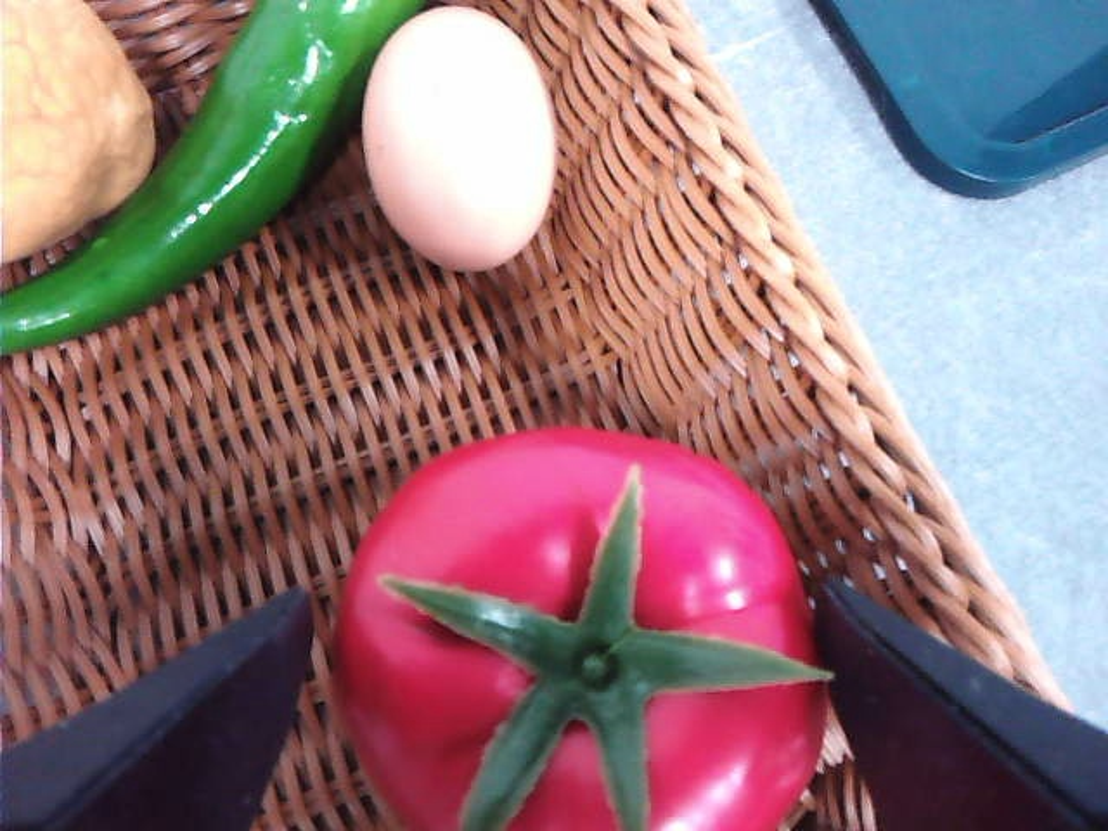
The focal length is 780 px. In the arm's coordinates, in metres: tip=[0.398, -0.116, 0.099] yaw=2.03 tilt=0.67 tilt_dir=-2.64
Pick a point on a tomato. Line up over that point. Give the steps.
Tomato: at (580, 643)
Going straight down, the gripper lands at: (573, 605)
Gap right in the picture ≈ 0.001 m
Gap up in the picture ≈ -0.006 m
Picture right, in the arm's axes = (cos(yaw), sin(yaw)) = (cos(2.03), sin(2.03)) = (-0.443, 0.896)
Picture up, in the arm's axes = (-sin(yaw), cos(yaw)) = (-0.896, -0.443)
Move = gap right · picture right + gap up · picture up = 0.001 · (-0.443, 0.896) + (-0.006) · (-0.896, -0.443) = (0.005, 0.004) m
Goal = tip + move = (0.398, -0.116) + (0.005, 0.004) = (0.403, -0.112) m
Length of the move = √(0.005² + 0.004²) = 0.006 m
Lined up before the move (within 0.02 m)? 0.006 < 0.02, so yes
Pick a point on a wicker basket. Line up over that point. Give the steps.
Wicker basket: at (762, 399)
Going straight down, the gripper lands at: (573, 605)
Gap right in the picture ≈ 0.037 m
Gap up in the picture ≈ 0.041 m
Picture right, in the arm's axes = (cos(yaw), sin(yaw)) = (cos(2.03), sin(2.03)) = (-0.443, 0.896)
Picture up, in the arm's axes = (-sin(yaw), cos(yaw)) = (-0.896, -0.443)
Move = gap right · picture right + gap up · picture up = 0.037 · (-0.443, 0.896) + 0.041 · (-0.896, -0.443) = (-0.053, 0.015) m
Goal = tip + move = (0.398, -0.116) + (-0.053, 0.015) = (0.345, -0.101) m
Length of the move = √((-0.053)² + 0.015²) = 0.055 m
Lined up before the move (within 0.02 m)? 0.055 ≥ 0.02, so no
